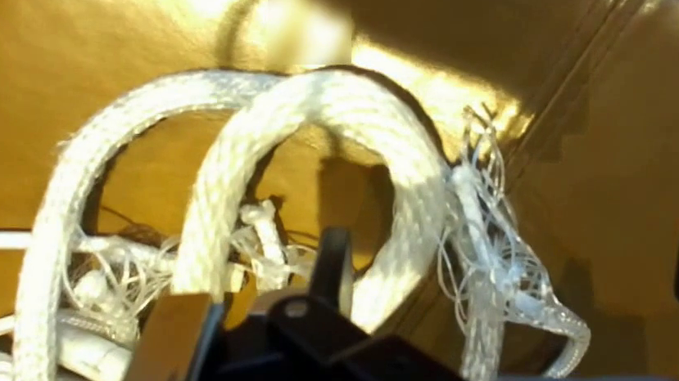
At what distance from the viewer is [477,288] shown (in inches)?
8.14

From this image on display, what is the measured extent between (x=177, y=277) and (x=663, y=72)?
0.183 m

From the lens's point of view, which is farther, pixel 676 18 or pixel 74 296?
pixel 74 296

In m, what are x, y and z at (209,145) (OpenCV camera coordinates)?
(-0.047, -0.017, 0.227)

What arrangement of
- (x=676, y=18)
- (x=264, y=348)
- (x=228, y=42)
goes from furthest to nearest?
(x=228, y=42)
(x=676, y=18)
(x=264, y=348)

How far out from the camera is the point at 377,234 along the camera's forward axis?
0.724 feet

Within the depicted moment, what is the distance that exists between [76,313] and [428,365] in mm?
178

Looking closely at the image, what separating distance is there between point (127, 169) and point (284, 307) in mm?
140

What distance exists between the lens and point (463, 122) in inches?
8.19

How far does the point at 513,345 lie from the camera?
0.215 meters

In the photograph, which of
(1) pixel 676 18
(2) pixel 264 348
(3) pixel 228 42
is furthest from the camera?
(3) pixel 228 42

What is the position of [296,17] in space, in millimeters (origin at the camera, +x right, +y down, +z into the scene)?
(-15, -61, 213)

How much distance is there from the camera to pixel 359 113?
195 millimetres

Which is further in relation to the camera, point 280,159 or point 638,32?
point 280,159

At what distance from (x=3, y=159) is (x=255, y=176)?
9.5 centimetres

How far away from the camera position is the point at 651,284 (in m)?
0.200

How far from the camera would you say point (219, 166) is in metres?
0.210

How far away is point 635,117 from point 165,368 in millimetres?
168

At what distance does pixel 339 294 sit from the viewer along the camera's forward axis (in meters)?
0.128

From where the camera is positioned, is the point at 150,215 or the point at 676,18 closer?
the point at 676,18

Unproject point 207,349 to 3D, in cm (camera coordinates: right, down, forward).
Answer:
(-2.2, 2.7, 10.6)

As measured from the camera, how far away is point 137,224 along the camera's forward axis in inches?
9.40

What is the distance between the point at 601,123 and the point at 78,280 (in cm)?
19.4
